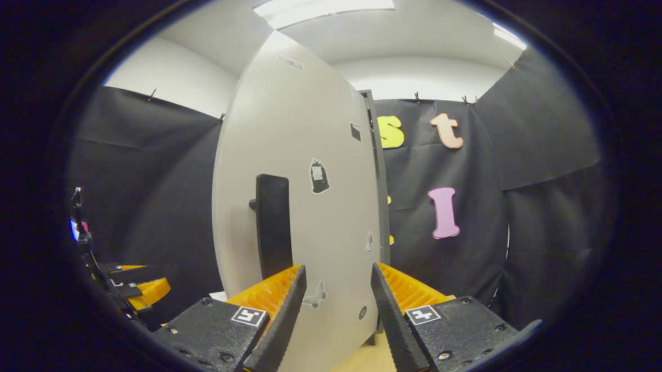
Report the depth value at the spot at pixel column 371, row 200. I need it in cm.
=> Close to 36.9 centimetres.
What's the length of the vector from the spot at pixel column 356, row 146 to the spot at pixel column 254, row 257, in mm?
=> It comes to 286 millimetres.
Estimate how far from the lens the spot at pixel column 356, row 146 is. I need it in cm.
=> It's roughly 34.6 centimetres from the lens.
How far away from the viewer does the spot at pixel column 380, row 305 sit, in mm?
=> I'd say 96 millimetres.
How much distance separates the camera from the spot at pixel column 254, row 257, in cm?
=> The spot at pixel column 254, row 257 sits about 14.0 centimetres away.
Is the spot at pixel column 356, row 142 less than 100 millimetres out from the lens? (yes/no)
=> no
